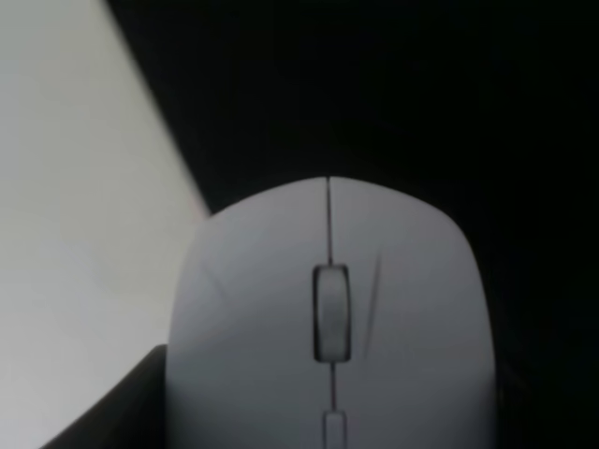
Are the camera and point (65, 325) separated by more than 110mm?
Answer: yes
Of point (146, 248) and point (309, 196), which one is farther from the camera?
Answer: That's point (146, 248).
Point (562, 360): less than 100mm from camera?
Answer: no
